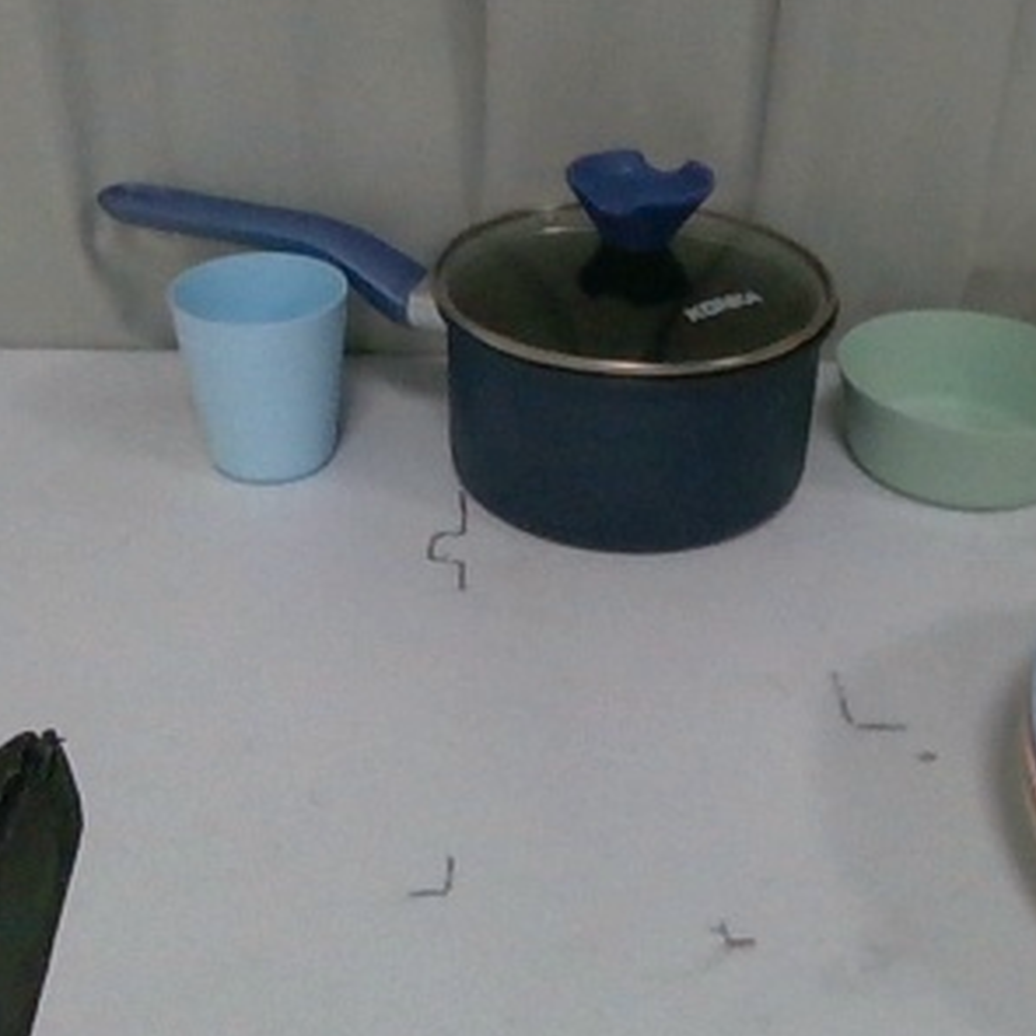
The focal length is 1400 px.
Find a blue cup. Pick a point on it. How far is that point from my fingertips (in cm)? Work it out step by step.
Where the fingertips would meet: pixel (607, 748), depth ~ 10.2 cm
Blue cup: pixel (257, 313), depth ~ 63.1 cm
Forward = object depth - fingertip depth = 63.1 - 10.2 = 52.9 cm
Right of the fingertips ~ -11.2 cm
Down from the fingertips ~ -8.5 cm
Total distance = sqrt(forward**2 + right**2 + down**2) = sqrt(52.9**2 + (-11.2)**2 + (-8.5)**2) = 54.7 cm
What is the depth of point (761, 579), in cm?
56.7
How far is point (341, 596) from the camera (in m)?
0.55
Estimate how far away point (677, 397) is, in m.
0.53
